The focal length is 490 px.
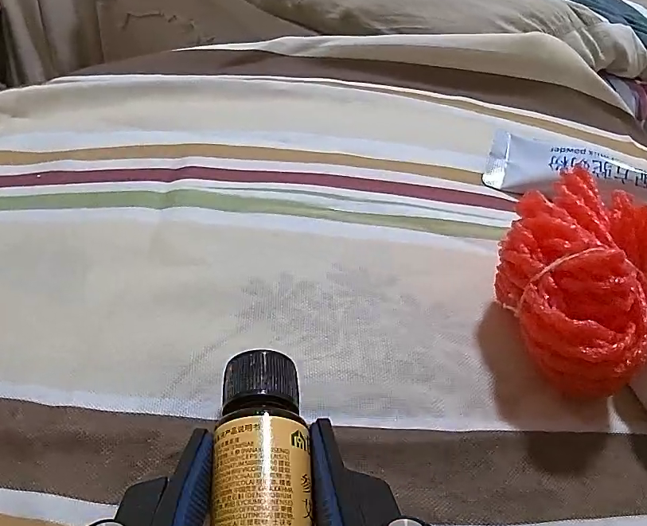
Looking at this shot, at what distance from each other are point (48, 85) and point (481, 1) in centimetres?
38.8

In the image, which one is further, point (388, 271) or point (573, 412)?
point (388, 271)

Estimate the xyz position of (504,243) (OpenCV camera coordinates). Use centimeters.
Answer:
(6.1, -0.8, 15.6)

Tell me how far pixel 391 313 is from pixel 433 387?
0.102 ft

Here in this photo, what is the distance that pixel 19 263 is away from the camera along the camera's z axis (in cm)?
16.2

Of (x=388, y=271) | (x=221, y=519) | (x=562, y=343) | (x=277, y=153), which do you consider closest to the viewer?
(x=221, y=519)

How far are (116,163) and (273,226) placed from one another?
89 millimetres

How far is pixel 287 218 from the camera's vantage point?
0.196 meters

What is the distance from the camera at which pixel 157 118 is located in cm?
25.1

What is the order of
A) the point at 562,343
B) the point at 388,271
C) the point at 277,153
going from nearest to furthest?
1. the point at 562,343
2. the point at 388,271
3. the point at 277,153

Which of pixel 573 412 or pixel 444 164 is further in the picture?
pixel 444 164

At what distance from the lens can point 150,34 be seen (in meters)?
1.117

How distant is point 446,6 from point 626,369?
0.403 m

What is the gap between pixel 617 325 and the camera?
122mm

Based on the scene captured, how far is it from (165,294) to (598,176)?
0.677 feet

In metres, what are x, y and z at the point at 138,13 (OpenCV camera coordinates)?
(-0.469, -0.694, 1.134)

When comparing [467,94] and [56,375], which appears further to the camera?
[467,94]

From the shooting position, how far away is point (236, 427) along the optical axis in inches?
4.13

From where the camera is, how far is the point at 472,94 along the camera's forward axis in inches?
12.47

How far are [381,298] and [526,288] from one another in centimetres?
5.1

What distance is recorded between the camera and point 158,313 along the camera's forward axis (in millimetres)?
153

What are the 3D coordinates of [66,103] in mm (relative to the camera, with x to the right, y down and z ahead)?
(-153, -103, 260)

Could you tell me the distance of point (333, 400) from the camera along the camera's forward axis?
5.42 inches
